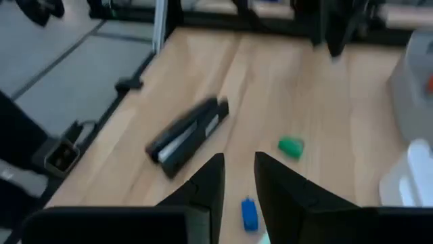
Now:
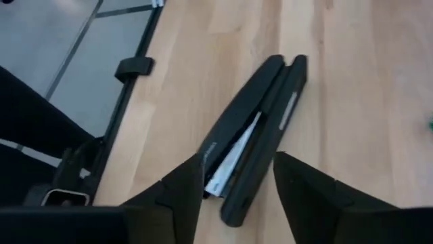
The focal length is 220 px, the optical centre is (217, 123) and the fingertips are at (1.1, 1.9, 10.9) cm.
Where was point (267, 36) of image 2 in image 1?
[218, 84]
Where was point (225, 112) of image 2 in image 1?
[177, 119]
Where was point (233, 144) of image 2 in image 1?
[177, 136]
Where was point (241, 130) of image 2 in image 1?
[183, 128]
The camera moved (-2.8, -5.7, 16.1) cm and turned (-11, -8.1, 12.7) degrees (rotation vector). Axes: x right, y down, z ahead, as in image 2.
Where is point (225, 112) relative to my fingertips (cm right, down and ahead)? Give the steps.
In image 1: (177, 119)
Lens distortion: small
Corrected for the turn = (177, 119) rotated by (11, 8.1, -12.7) degrees = (203, 82)
Parallax in y = 82 − 112 = -30 px
Pixels from centre = 82 − 123 = -41 px
Depth = (focal length × move down − pixels from centre × move ahead) ÷ parallax = (220 × (-5.7) − (-41) × 16.1) ÷ (-30) = (-1254 − (-660.1)) ÷ (-30) = -593.9 ÷ (-30) = 19.8 cm
Right of the camera = (x − centre x) × depth ÷ focal length = (225 − 217) × 19.8 ÷ 220 = 0.7 cm
Down from the camera = (y − centre y) × depth ÷ focal length = (112 − 123) × 19.8 ÷ 220 = -1.0 cm
From the fingertips = (right, down, depth) − fingertips = (0.7, -1.0, 19.8) − (1.1, 1.9, 10.9) = (-0.4, -2.9, 8.9) cm
Between the fingers? no
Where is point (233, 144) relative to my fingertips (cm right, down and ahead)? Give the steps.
In image 1: (177, 136)
Lens distortion: small
Corrected for the turn = (177, 136) rotated by (11, 8.1, -12.7) degrees = (207, 99)
Parallax in y = 99 − 144 = -45 px
Pixels from centre = 99 − 123 = -24 px
Depth = (focal length × move down − pixels from centre × move ahead) ÷ parallax = (220 × (-5.7) − (-24) × 16.1) ÷ (-45) = (-1254 − (-386.4)) ÷ (-45) = -867.6 ÷ (-45) = 19.3 cm
Right of the camera = (x − centre x) × depth ÷ focal length = (233 − 217) × 19.3 ÷ 220 = 1.4 cm
Down from the camera = (y − centre y) × depth ÷ focal length = (144 − 123) × 19.3 ÷ 220 = 1.8 cm
From the fingertips = (right, down, depth) − fingertips = (1.4, 1.8, 19.3) − (1.1, 1.9, 10.9) = (0.3, -0.1, 8.4) cm
Between the fingers? no
